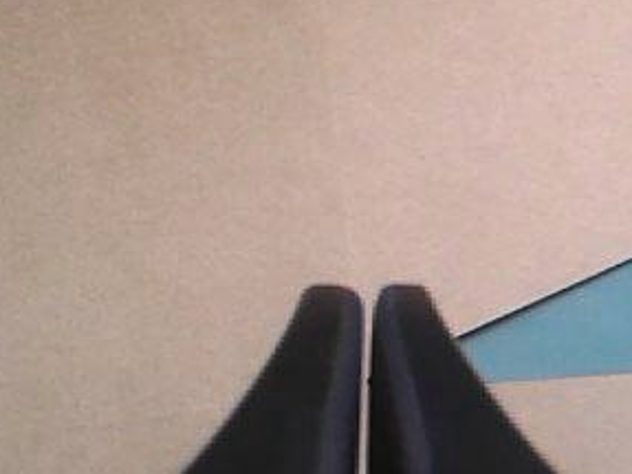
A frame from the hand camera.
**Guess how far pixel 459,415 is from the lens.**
roughly 9.3 centimeters

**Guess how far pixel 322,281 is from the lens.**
roughly 23.6 centimeters

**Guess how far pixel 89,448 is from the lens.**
roughly 22.8 centimeters

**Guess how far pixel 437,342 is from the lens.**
roughly 10.6 centimeters

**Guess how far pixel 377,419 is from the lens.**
roughly 10.2 centimeters

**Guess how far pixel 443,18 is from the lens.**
roughly 25.5 centimeters

